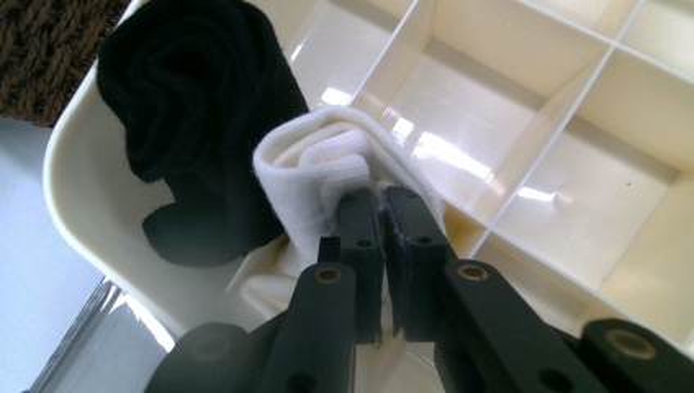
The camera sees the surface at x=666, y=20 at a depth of 14cm.
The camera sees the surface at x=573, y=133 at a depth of 14cm.
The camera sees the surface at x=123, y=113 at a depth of 9cm.
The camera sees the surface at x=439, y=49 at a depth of 16cm.
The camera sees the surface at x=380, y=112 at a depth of 15cm.
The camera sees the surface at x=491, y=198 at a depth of 14cm.
